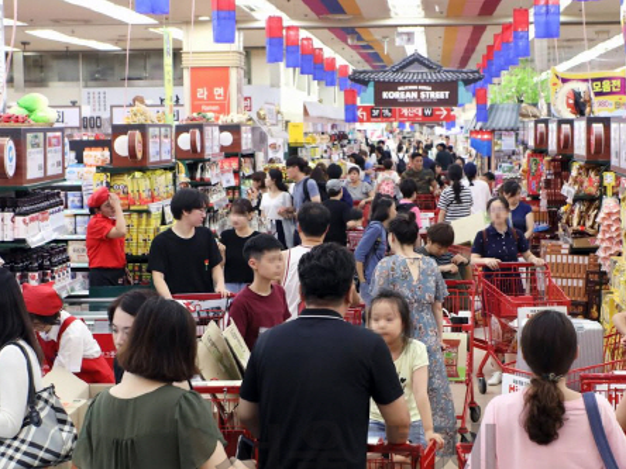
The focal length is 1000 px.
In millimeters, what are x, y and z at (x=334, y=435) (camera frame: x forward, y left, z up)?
(2935, -65, -592)

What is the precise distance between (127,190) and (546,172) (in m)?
5.52

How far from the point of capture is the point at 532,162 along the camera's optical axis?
13620 mm

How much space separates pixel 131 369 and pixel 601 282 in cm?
667

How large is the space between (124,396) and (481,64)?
1380 inches

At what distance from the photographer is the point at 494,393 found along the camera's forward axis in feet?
24.9

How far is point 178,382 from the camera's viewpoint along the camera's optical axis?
9.50 feet

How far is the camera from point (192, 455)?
8.99 feet

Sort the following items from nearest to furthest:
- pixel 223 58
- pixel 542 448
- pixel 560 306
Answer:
pixel 542 448 → pixel 560 306 → pixel 223 58

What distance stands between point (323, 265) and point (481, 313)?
4882 mm

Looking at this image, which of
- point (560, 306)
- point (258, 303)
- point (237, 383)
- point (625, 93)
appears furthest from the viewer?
point (625, 93)

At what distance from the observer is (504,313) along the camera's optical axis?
7.18m

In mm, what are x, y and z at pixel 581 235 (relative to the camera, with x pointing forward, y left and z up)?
(9424, -2568, -14)

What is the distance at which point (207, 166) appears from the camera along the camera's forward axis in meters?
11.8

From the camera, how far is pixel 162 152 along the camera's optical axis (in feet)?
32.3

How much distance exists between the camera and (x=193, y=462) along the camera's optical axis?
8.99 ft

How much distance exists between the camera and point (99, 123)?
28.2 m

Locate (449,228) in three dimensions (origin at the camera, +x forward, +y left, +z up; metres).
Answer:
(6.75, -0.93, 0.04)

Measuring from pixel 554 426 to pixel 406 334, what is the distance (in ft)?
4.65

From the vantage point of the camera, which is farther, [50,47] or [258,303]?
[50,47]

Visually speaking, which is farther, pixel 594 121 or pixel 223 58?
pixel 223 58

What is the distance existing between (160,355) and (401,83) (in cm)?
1426

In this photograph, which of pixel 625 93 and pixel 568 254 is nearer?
pixel 568 254
